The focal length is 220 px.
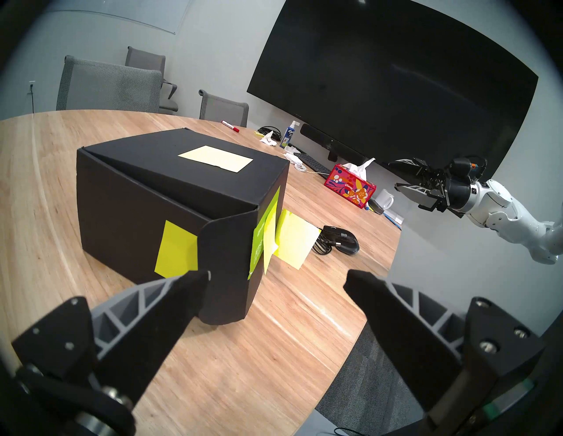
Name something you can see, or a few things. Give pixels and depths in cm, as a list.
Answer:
- box [136,197]: 19.9 cm

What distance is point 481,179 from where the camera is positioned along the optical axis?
94.0cm

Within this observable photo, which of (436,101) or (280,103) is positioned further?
(280,103)

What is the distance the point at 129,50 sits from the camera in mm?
1679

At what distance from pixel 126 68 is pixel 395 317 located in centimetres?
115.6

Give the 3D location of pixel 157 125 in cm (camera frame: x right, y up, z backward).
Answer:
(-47.3, 35.2, -76.8)

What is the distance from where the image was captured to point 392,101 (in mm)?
1100

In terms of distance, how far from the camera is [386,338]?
77mm

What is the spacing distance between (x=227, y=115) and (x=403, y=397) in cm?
209.2

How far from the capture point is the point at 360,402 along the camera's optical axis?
972 mm

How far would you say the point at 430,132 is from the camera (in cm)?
103.8

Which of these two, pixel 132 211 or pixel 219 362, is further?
pixel 219 362

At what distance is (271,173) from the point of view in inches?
11.00

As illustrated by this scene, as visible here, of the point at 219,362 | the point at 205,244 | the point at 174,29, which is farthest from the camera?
the point at 174,29

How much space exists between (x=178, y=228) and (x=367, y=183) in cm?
97.5

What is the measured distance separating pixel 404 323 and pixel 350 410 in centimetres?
130.3

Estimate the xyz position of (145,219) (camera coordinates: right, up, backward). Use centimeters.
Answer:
(-13.8, -0.3, -20.9)

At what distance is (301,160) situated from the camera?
4.281 ft
